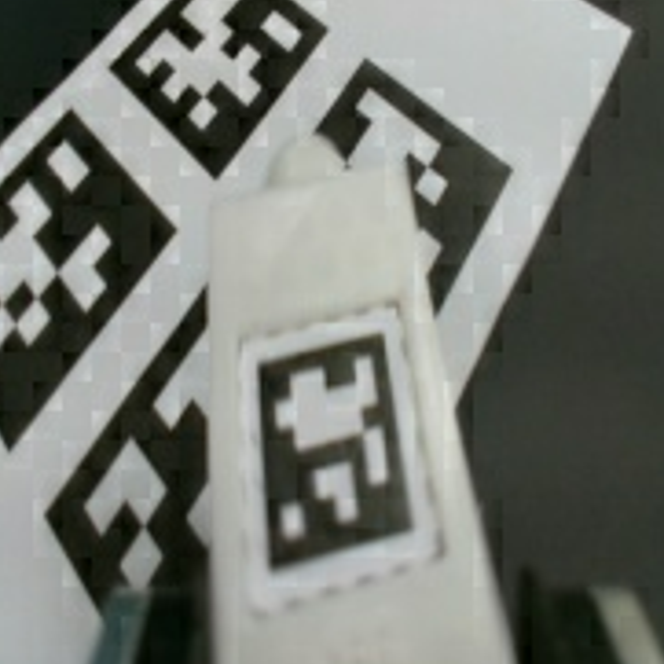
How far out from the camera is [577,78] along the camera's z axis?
0.161 m

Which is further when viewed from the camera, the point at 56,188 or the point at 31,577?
the point at 56,188

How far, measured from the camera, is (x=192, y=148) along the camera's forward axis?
160mm

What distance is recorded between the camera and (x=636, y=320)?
129 millimetres

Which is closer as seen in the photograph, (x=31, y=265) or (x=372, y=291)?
(x=372, y=291)

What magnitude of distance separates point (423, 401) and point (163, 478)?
63 mm

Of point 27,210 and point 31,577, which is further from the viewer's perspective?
point 27,210

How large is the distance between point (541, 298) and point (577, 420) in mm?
19

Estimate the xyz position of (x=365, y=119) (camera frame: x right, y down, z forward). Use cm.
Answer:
(0.9, -3.3, 16.1)

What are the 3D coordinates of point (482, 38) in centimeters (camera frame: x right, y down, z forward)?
(4.4, -4.9, 17.1)

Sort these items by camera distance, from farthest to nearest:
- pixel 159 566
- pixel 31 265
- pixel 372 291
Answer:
pixel 31 265
pixel 159 566
pixel 372 291

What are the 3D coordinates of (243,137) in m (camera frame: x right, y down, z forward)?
(-0.025, -0.030, 0.161)

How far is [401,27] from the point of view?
17.5 cm

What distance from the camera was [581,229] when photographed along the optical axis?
0.461ft

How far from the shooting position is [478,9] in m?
0.176

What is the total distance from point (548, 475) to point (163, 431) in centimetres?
8.0

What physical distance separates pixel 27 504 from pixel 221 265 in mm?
58

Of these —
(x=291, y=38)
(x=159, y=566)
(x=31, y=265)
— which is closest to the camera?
(x=159, y=566)

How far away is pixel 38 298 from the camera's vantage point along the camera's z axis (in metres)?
0.143

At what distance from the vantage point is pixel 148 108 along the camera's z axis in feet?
0.553

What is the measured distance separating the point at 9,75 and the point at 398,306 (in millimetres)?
147

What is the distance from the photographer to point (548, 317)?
5.16 inches

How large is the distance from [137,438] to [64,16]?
0.105m
